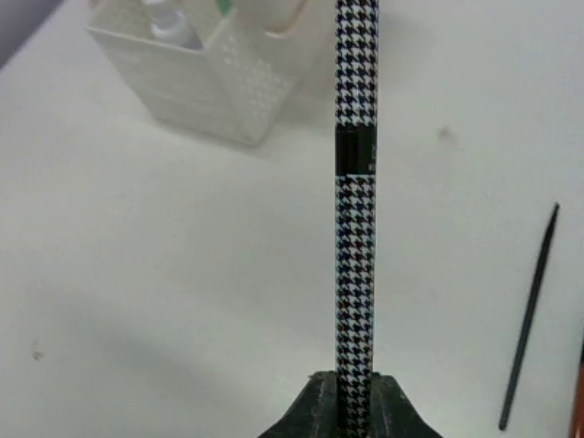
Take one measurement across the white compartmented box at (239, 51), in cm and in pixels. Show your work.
Real span ~ 16.3 cm
Edges: (105, 51), (316, 51)
Span in pixels = 316 - 105 = 211 px
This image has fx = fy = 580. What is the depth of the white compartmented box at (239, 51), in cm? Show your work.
Depth = focal length * real span / span in pixels = 580 * 16.3 / 211 = 44.8 cm
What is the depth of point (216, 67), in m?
0.398
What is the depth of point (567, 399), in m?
0.338
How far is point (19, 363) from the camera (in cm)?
43.6
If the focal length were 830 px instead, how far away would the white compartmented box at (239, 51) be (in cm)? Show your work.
Depth = focal length * real span / span in pixels = 830 * 16.3 / 211 = 64.1 cm
